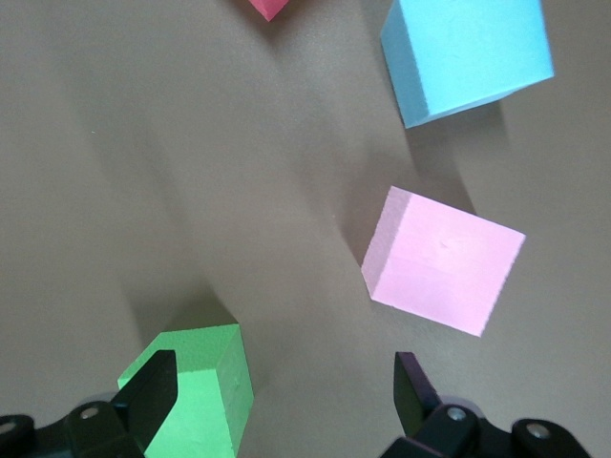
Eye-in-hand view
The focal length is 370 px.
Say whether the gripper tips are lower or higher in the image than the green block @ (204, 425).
higher
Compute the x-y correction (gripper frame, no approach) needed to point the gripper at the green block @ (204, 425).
left: 5.1cm, then down: 5.5cm
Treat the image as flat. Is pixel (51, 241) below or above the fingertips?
above
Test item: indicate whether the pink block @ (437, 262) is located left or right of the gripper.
right
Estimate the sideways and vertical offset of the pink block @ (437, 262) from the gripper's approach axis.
right: 7.7cm, then up: 4.4cm
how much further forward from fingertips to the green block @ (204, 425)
4.7cm
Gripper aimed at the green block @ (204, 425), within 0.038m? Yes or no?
no
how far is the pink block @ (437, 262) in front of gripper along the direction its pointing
3.2cm
